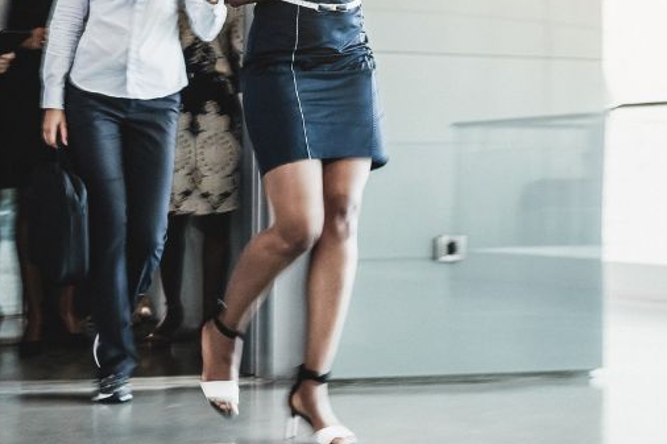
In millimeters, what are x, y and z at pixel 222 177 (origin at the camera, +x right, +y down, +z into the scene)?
(-374, -151, 4935)

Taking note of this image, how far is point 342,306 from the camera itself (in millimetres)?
3549

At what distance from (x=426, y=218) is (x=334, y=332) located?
1314 mm

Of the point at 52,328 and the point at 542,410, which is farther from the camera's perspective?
the point at 52,328

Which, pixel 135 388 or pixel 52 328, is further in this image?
pixel 52 328

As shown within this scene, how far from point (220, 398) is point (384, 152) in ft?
2.52

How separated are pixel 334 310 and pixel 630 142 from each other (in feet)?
20.1

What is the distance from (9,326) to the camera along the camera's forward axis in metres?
6.12

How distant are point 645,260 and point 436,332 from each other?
173 inches

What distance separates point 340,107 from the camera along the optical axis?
3.55 metres

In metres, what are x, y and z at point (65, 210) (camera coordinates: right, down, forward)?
(-0.82, -0.04, 4.50)

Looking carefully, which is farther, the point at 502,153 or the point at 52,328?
the point at 52,328

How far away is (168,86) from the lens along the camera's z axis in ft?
14.0

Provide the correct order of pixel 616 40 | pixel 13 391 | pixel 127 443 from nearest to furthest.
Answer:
1. pixel 127 443
2. pixel 13 391
3. pixel 616 40

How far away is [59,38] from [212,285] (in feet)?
3.92

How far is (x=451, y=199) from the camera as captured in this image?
15.8 ft

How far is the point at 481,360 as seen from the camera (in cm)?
490

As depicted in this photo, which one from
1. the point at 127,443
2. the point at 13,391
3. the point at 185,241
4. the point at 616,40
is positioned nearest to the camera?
the point at 127,443

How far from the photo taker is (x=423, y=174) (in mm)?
4796

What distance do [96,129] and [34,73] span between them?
1217 millimetres

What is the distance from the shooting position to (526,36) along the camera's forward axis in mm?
4903

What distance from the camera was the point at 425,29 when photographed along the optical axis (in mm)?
4780

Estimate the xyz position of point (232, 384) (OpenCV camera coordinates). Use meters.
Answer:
(-0.26, 0.42, 3.83)
